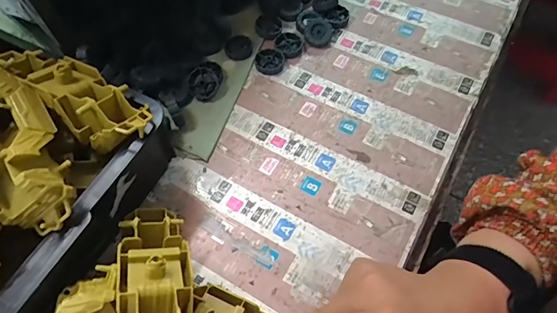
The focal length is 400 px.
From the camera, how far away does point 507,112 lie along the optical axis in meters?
1.16

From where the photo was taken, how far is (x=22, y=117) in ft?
1.06

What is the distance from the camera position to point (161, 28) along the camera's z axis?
536 mm

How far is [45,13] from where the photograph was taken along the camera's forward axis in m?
0.42

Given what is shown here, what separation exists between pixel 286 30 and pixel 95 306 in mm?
422

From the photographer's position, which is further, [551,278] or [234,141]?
[234,141]

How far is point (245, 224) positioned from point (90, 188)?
16.1cm

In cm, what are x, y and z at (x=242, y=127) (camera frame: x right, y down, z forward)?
(-4.5, -3.5, 49.0)

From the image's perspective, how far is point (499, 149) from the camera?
1185mm

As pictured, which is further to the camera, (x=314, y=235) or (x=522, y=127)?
(x=522, y=127)

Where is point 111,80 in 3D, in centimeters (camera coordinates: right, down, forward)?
(-20.6, -9.4, 49.0)

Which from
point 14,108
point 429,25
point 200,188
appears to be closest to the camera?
point 14,108

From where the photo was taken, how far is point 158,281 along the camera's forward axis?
1.023 feet

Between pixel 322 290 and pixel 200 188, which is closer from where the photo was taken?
pixel 322 290

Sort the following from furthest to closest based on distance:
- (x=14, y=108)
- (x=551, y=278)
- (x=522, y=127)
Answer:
(x=522, y=127)
(x=14, y=108)
(x=551, y=278)

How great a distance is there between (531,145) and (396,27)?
0.91m

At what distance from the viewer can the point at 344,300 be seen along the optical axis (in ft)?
0.83

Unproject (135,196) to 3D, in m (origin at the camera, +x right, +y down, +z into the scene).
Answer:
(-0.147, 0.041, 0.407)

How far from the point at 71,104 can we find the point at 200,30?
242 millimetres

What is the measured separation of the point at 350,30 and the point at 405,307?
41.9cm

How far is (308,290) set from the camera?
1.288 ft

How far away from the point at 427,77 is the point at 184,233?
0.35 m

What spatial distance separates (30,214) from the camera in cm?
30.9
